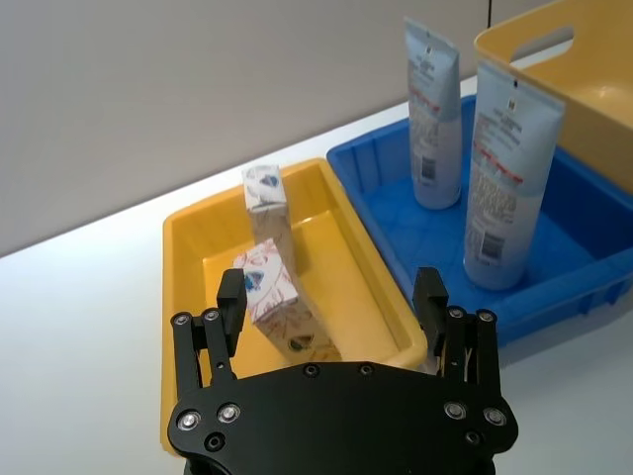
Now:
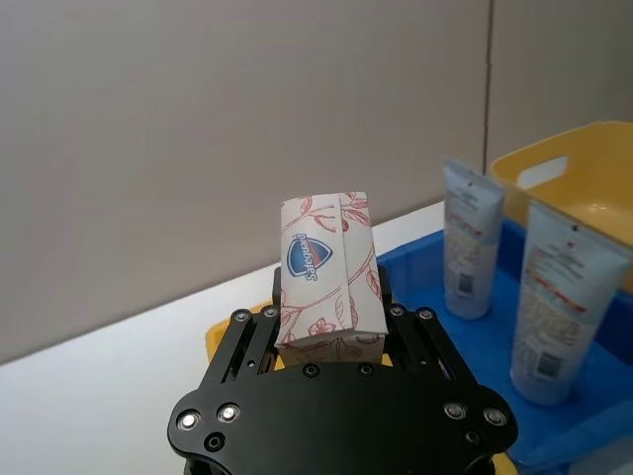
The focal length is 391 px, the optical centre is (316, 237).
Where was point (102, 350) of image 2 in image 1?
[86, 241]
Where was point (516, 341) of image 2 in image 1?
[466, 224]
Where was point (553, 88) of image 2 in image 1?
out of view
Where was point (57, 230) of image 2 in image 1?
[20, 119]
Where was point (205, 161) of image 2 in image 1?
[161, 43]
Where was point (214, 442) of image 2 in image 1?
on the gripper
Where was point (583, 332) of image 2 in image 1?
[521, 206]
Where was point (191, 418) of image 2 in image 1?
on the gripper
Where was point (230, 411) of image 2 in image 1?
on the gripper
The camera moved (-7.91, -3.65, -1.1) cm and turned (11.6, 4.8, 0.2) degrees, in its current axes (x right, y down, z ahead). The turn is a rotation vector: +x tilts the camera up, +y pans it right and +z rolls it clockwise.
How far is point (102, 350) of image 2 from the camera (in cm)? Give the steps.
In image 1: (86, 241)
Lens distortion: small
With the camera's turn undone = (86, 241) rotated by (-11.6, -4.8, -0.2) degrees = (33, 325)
Shift in x = 33 - 102 = -69 px
Pixels from centre = 33 - 316 = -283 px
Depth = (focal length * move right - pixels from centre * move ahead) / shift = (391 * (-7.91) - (-283) * (-1.1)) / (-69) = (-3092.81 - 311.3) / (-69) = -3404.11 / (-69) = 49.3 cm
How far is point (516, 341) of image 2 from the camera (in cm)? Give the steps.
In image 1: (466, 224)
Lens distortion: small
With the camera's turn undone = (466, 224) rotated by (-11.6, -4.8, -0.2) degrees = (431, 303)
Shift in x = 431 - 516 = -85 px
Pixels from centre = 431 - 316 = 115 px
Depth = (focal length * move right - pixels from centre * move ahead) / shift = (391 * (-7.91) - 115 * (-1.1)) / (-85) = (-3092.81 - (-126.5)) / (-85) = -2966.31 / (-85) = 34.9 cm
